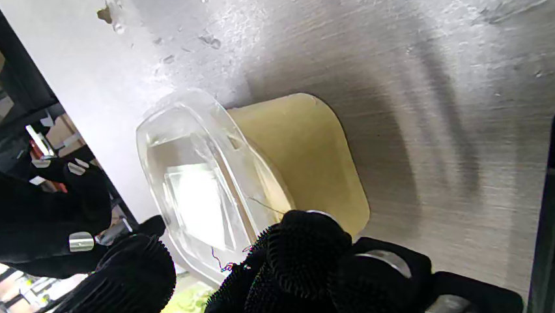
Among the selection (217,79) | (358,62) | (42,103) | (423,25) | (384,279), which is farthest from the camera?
(42,103)

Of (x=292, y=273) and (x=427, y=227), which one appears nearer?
(x=292, y=273)

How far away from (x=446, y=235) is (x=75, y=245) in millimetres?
218

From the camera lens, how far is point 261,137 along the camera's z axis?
0.580ft

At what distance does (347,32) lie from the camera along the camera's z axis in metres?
0.17

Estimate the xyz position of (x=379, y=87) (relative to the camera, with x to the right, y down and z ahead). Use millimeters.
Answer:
(45, -30, 172)

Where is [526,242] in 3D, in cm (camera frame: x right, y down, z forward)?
(10.2, 3.6, 15.8)

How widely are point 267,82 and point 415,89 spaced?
0.09 m

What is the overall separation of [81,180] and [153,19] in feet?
0.45

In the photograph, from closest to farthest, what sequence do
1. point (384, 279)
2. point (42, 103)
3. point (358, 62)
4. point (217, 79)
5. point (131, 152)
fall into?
1. point (384, 279)
2. point (358, 62)
3. point (217, 79)
4. point (131, 152)
5. point (42, 103)

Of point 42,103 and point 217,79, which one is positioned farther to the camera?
point 42,103

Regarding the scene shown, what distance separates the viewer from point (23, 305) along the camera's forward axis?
208.2 centimetres

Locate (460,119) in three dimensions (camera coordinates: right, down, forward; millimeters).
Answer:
(71, -14, 153)

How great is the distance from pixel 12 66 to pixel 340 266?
187.9cm

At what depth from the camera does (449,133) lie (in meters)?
0.16

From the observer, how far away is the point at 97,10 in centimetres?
34.9

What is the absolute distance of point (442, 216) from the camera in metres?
0.18

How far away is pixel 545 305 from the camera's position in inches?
5.06

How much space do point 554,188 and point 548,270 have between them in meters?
0.03

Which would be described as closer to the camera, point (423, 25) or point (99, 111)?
point (423, 25)

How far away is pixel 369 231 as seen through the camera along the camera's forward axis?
0.749 feet

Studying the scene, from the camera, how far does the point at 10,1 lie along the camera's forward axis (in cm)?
56.8

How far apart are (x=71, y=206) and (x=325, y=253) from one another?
0.774 ft
